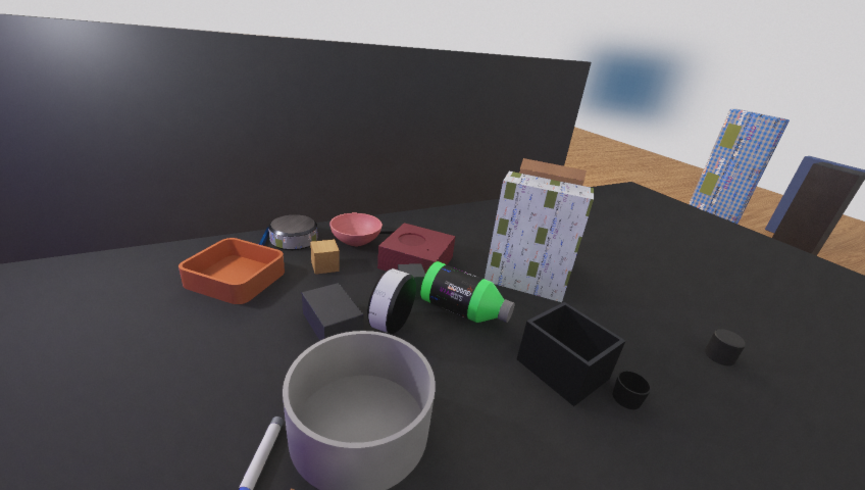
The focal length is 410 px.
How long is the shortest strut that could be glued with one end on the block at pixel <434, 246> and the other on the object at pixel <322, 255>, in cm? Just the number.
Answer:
7
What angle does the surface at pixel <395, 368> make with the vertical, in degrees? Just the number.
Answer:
1
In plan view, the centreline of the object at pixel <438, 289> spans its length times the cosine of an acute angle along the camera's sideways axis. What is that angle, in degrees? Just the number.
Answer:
30
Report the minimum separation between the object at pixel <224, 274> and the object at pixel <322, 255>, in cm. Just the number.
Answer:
5
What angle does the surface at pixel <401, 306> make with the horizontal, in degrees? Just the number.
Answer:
90
